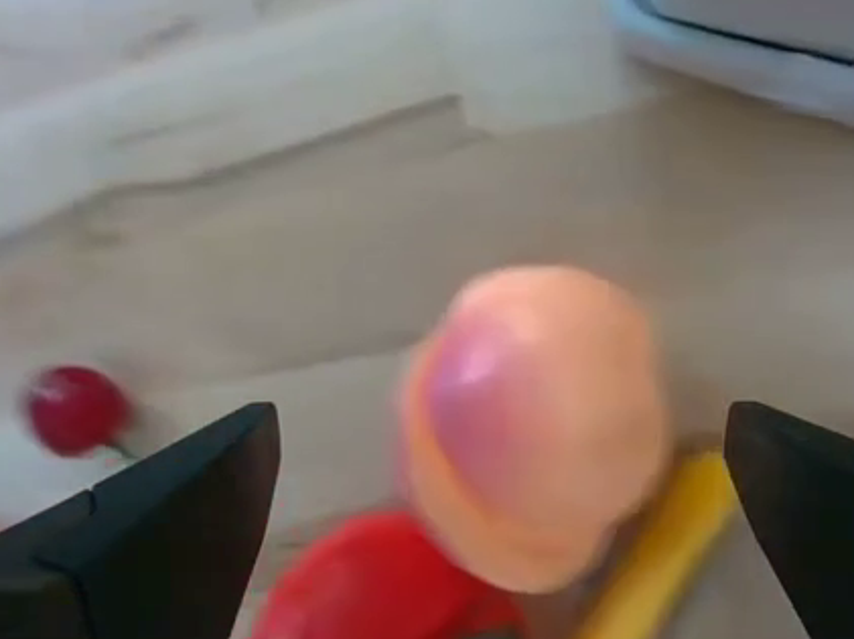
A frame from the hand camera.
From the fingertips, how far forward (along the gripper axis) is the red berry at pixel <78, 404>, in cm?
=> About 5.1 cm.
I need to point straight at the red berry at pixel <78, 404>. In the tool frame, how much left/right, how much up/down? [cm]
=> 10.7 cm to the left, 2.4 cm down.
